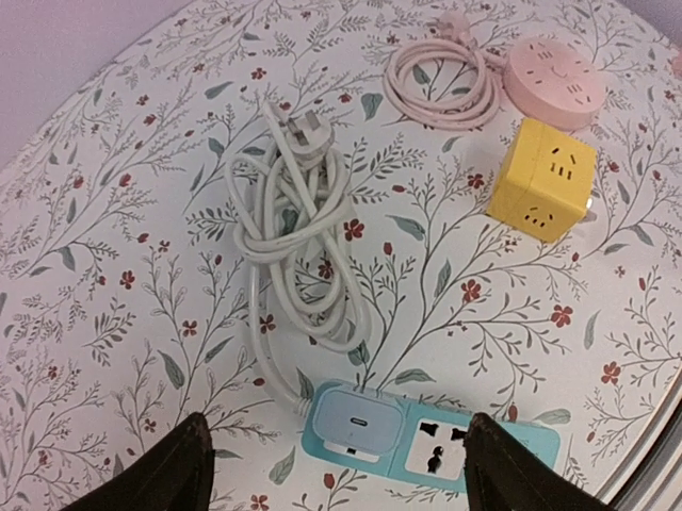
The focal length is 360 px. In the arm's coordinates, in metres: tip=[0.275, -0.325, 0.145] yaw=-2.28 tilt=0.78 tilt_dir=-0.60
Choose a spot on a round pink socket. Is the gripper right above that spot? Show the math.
Round pink socket: at (555, 85)
Spot straight below the gripper: (359, 405)
Gap right in the picture: about 0.181 m
Gap up in the picture: about 0.242 m
Picture right, in the arm's axes = (cos(yaw), sin(yaw)) = (cos(-2.28), sin(-2.28)) = (-0.651, -0.759)
Picture up, in the arm's axes = (-sin(yaw), cos(yaw)) = (0.759, -0.651)
Move = gap right * picture right + gap up * picture up = 0.181 * (-0.651, -0.759) + 0.242 * (0.759, -0.651) = (0.066, -0.295) m
Target = tip + move = (0.275, -0.325) + (0.066, -0.295) = (0.341, -0.620) m
Length of the move = sqrt(0.066^2 + (-0.295)^2) = 0.302 m
Lined up (within 0.02 m)? 0.302 >= 0.02, so no
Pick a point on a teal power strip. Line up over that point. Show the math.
Teal power strip: at (399, 439)
Spot straight below the gripper: (359, 405)
Gap right in the picture: about 0.023 m
Gap up in the picture: about -0.021 m
Picture right, in the arm's axes = (cos(yaw), sin(yaw)) = (cos(-2.28), sin(-2.28)) = (-0.651, -0.759)
Picture up, in the arm's axes = (-sin(yaw), cos(yaw)) = (0.759, -0.651)
Move = gap right * picture right + gap up * picture up = 0.023 * (-0.651, -0.759) + (-0.021) * (0.759, -0.651) = (-0.031, -0.004) m
Target = tip + move = (0.275, -0.325) + (-0.031, -0.004) = (0.244, -0.329) m
Length of the move = sqrt((-0.031)^2 + (-0.004)^2) = 0.031 m
Lined up before moving (within 0.02 m)? 0.031 >= 0.02, so no
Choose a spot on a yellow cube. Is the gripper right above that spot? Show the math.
Yellow cube: at (540, 194)
Spot straight below the gripper: (359, 405)
Gap right in the picture: about 0.117 m
Gap up in the picture: about 0.119 m
Picture right, in the arm's axes = (cos(yaw), sin(yaw)) = (cos(-2.28), sin(-2.28)) = (-0.651, -0.759)
Picture up, in the arm's axes = (-sin(yaw), cos(yaw)) = (0.759, -0.651)
Move = gap right * picture right + gap up * picture up = 0.117 * (-0.651, -0.759) + 0.119 * (0.759, -0.651) = (0.014, -0.166) m
Target = tip + move = (0.275, -0.325) + (0.014, -0.166) = (0.289, -0.491) m
Length of the move = sqrt(0.014^2 + (-0.166)^2) = 0.167 m
Lined up (within 0.02 m)? 0.167 >= 0.02, so no
